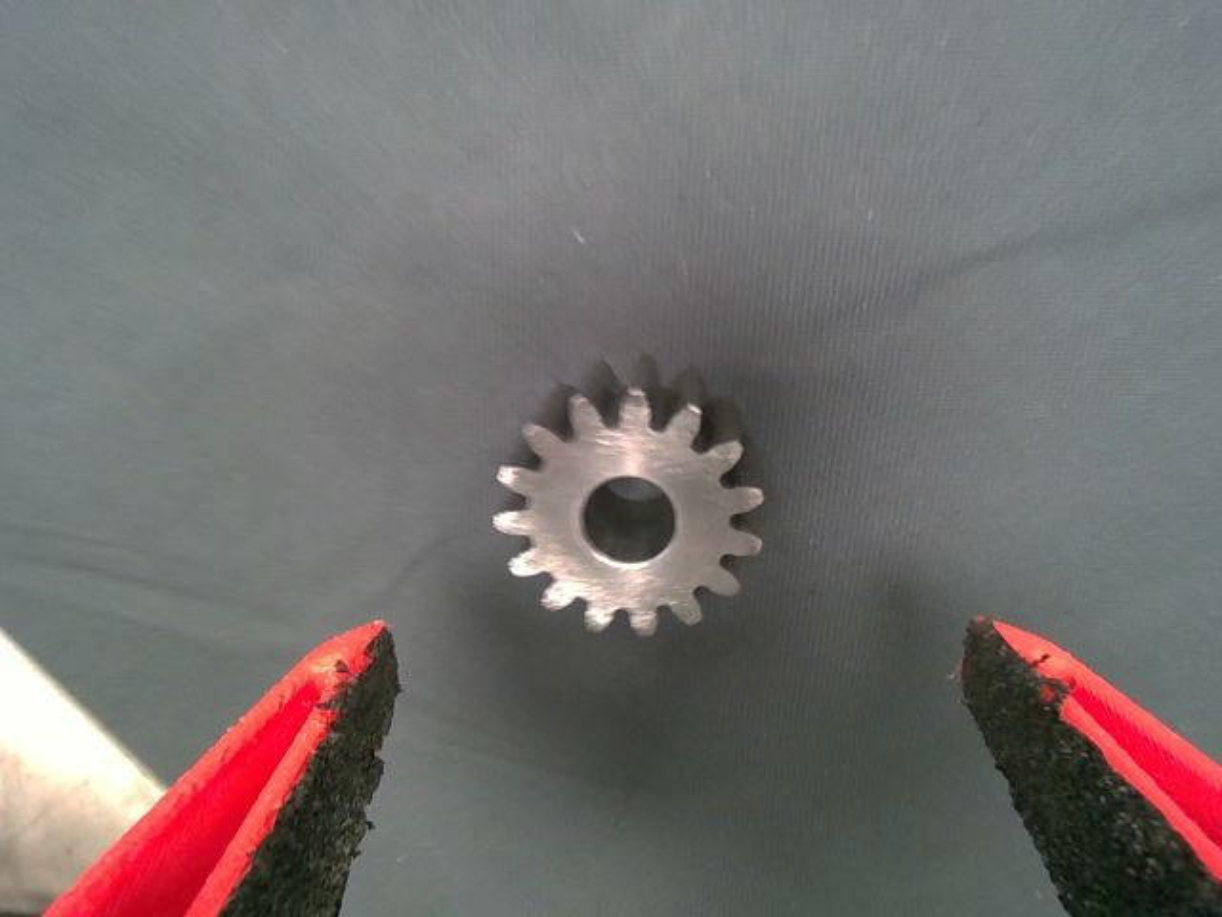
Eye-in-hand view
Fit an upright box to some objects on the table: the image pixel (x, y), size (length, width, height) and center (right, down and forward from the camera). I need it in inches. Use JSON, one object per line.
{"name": "silver metal gear", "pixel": [627, 514], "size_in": [1.5, 1.5, 1.0], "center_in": [0.1, 0.2, 4.9]}

